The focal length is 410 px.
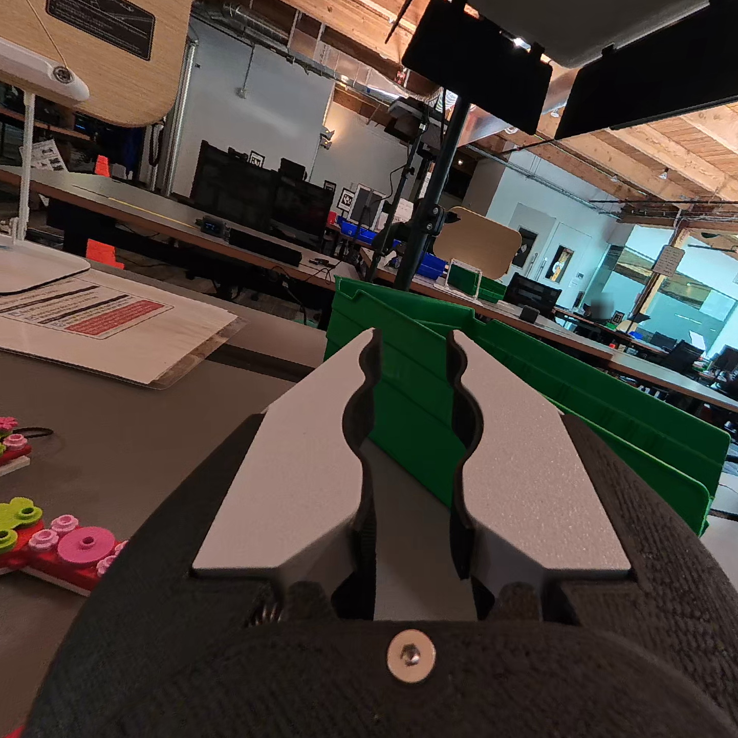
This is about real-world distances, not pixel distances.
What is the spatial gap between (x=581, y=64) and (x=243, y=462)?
0.58 meters

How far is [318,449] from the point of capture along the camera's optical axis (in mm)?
87

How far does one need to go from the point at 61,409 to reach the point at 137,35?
34.7 centimetres

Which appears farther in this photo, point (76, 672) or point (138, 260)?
point (138, 260)

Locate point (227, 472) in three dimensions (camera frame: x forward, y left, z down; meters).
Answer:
(0.085, 0.027, 0.020)

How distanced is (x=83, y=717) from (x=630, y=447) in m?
0.20

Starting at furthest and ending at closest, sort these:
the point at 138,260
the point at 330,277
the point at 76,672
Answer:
the point at 138,260 → the point at 330,277 → the point at 76,672

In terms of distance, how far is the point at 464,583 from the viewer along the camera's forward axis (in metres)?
0.21

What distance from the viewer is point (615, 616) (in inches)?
2.11

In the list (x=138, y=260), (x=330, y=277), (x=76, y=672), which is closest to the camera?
(x=76, y=672)

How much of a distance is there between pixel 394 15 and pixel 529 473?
6143 millimetres

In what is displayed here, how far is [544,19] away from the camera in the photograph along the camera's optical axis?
395 mm

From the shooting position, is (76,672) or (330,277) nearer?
(76,672)

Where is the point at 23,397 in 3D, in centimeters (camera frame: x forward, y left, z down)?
(24.6, 18.4, 1.6)

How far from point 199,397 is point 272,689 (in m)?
0.28

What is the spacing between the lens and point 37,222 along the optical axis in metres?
3.41

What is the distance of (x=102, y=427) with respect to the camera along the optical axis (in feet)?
0.80

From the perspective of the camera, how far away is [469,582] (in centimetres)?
21.5

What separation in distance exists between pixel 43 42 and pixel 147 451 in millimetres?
356

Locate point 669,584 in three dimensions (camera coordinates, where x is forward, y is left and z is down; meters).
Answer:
(0.056, -0.045, 0.032)

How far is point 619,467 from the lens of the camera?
0.08 metres

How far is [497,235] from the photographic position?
169.5 cm
